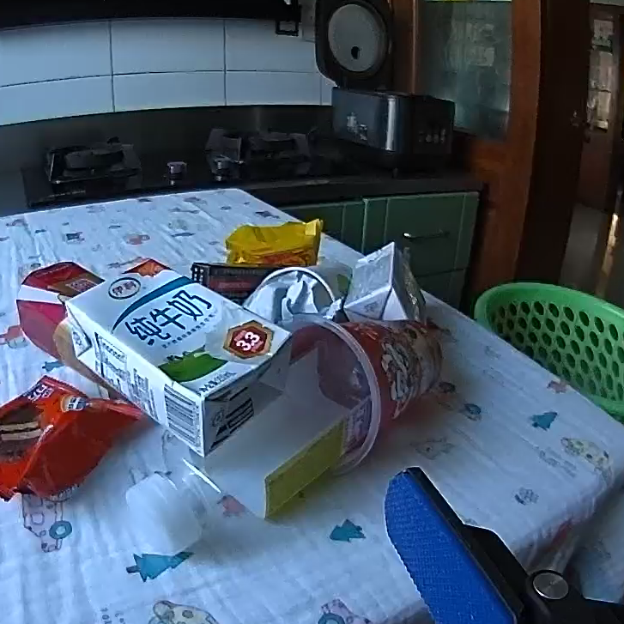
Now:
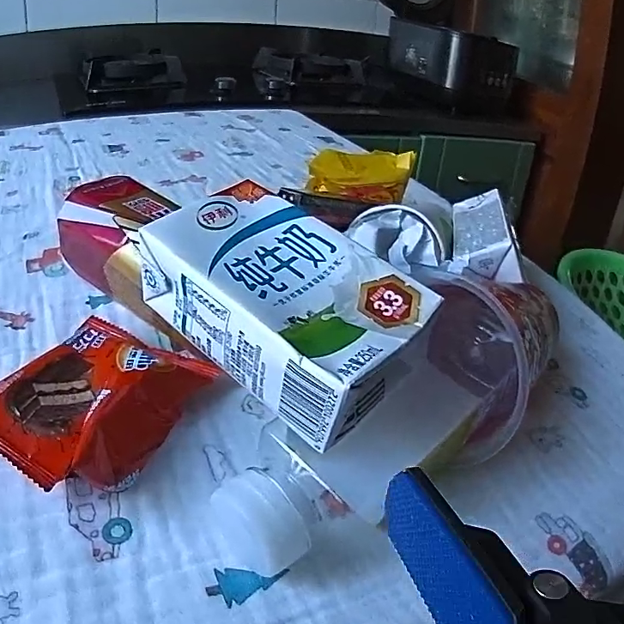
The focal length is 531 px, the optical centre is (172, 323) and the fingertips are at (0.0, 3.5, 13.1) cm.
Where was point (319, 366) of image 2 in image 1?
[185, 387]
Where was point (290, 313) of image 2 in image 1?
[169, 354]
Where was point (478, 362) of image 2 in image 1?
[358, 388]
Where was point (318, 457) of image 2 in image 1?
[206, 462]
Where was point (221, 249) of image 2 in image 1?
[124, 312]
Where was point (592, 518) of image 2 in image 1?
[478, 509]
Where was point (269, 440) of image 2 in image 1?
[173, 457]
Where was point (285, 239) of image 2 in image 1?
[174, 301]
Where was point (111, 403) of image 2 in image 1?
[52, 435]
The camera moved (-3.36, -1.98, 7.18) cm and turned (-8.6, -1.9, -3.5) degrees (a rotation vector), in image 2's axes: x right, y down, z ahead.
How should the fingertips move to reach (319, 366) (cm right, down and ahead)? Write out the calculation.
Match in image 1: (185, 387)
Lens distortion: small
With the camera's turn undone = (185, 387) rotated by (8.6, 1.9, 3.5) degrees = (201, 308)
Disparity in x = 201 - 319 = -118 px
Pixels from centre = 201 - 172 = 29 px
Depth = (focal length × move right - pixels from centre × move ahead) / disparity = (531 × (-3.36) - 29 × 7.18) / (-118) = (-1784.16 - 208.22) / (-118) = -1992.38 / (-118) = 16.9 cm
Right of the camera = (x - centre x) × depth / focal length = (319 - 172) × 16.9 / 531 = 4.7 cm
Down from the camera = (y - centre y) × depth / focal length = (366 - 323) × 16.9 / 531 = 1.4 cm
From the fingertips = (right, down, depth) - fingertips = (4.7, 1.4, 16.9) - (0.0, 3.5, 13.1) = (4.7, -2.1, 3.8) cm
Between the fingers? no
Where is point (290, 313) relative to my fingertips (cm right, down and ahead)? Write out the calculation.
Match in image 1: (169, 354)
Lens distortion: small
With the camera's turn undone = (169, 354) rotated by (8.6, 1.9, 3.5) degrees = (187, 274)
Disparity in x = 187 - 290 = -103 px
Pixels from centre = 187 - 172 = 15 px
Depth = (focal length × move right - pixels from centre × move ahead) / disparity = (531 × (-3.36) - 15 × 7.18) / (-103) = (-1784.16 - 107.7) / (-103) = -1891.86 / (-103) = 18.4 cm
Right of the camera = (x - centre x) × depth / focal length = (290 - 172) × 18.4 / 531 = 4.1 cm
Down from the camera = (y - centre y) × depth / focal length = (313 - 323) × 18.4 / 531 = -0.3 cm
From the fingertips = (right, down, depth) - fingertips = (4.1, -0.3, 18.4) - (0.0, 3.5, 13.1) = (4.1, -3.8, 5.3) cm
Between the fingers? no
